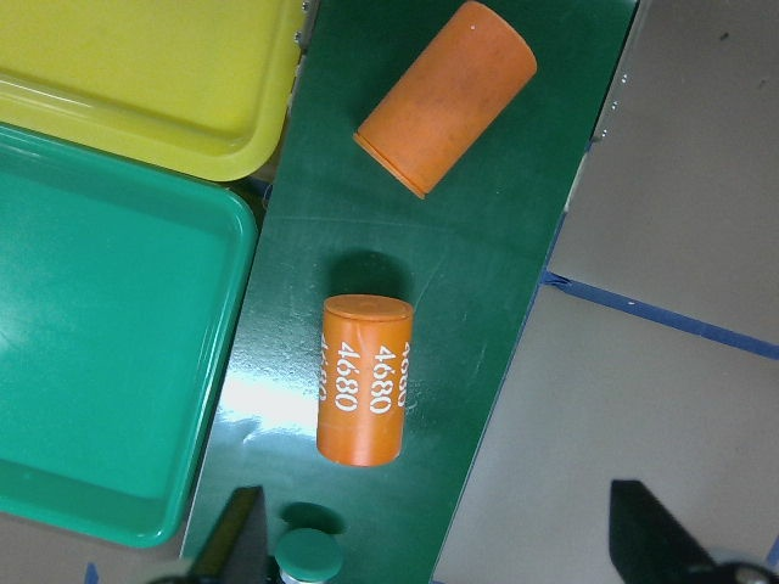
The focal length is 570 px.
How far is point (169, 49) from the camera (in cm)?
34.2
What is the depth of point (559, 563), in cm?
41.9
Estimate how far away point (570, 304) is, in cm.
37.9
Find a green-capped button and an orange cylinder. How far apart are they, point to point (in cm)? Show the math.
Green-capped button: at (309, 554), depth ~ 32.7 cm
Orange cylinder: at (366, 329), depth ~ 26.5 cm
Difference across the image ~ 13.9 cm
Depth difference = 32.7 - 26.5 = 6.2 cm
Distance = sqrt(difference across the image**2 + depth difference**2) = sqrt(13.9**2 + 6.2**2) = 15.2 cm
